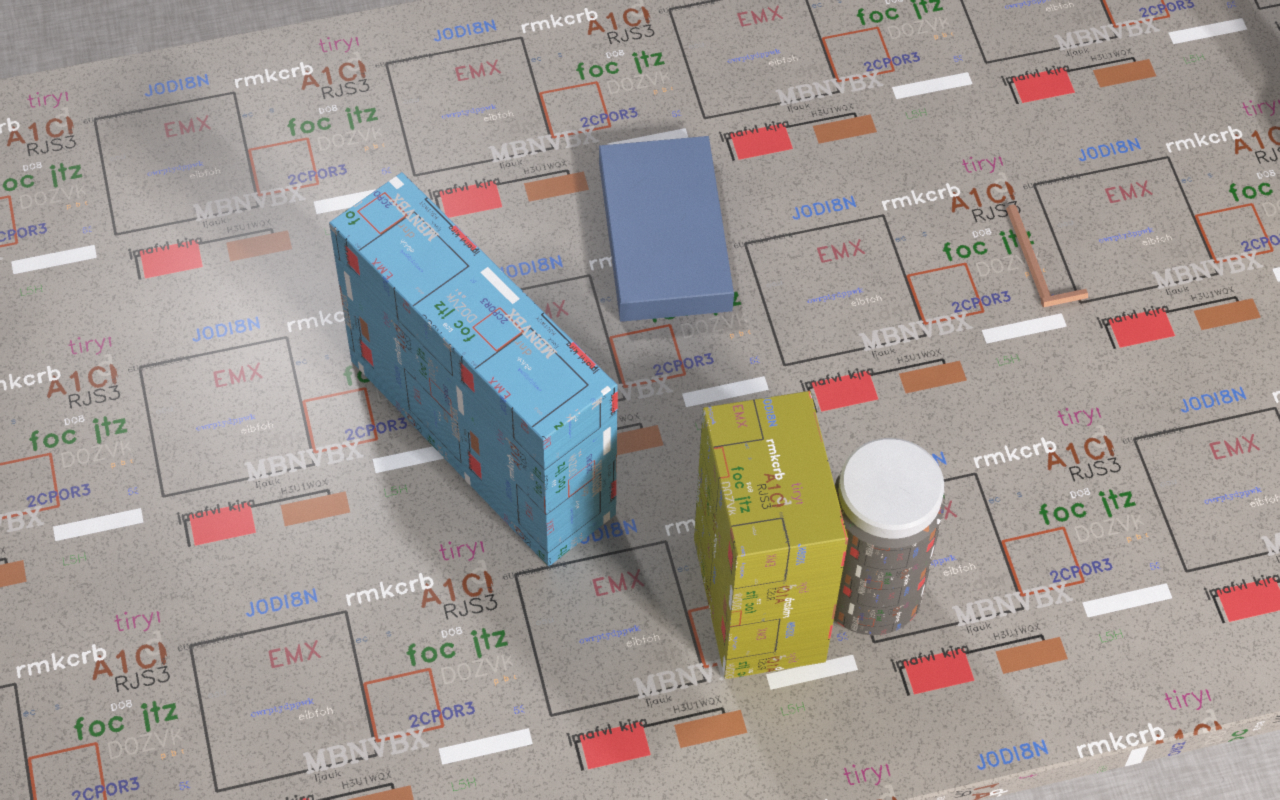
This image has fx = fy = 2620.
Question: Checking: how far is the hex key at (1036, 267) from my camera right now?
Answer: ~1.76 m.

Question: depth from camera for the jar at (887, 533)
Answer: ~1.51 m.

Question: Which sits in front relative to the camera, point (986, 313) or point (745, 527)?
Answer: Point (745, 527).

Question: How far from the camera would you say point (457, 390) is?
Answer: ~1.58 m.

Question: Need depth of the box at (477, 368) from the camera.
Answer: ~1.53 m.

Question: Checking: how far is point (430, 266) from my camera right now?
Answer: ~1.57 m.

Question: Distance from the hex key at (1036, 267) to point (457, 390)?
Answer: ~0.43 m.

Question: the depth at point (951, 744)?
Answer: ~1.60 m.

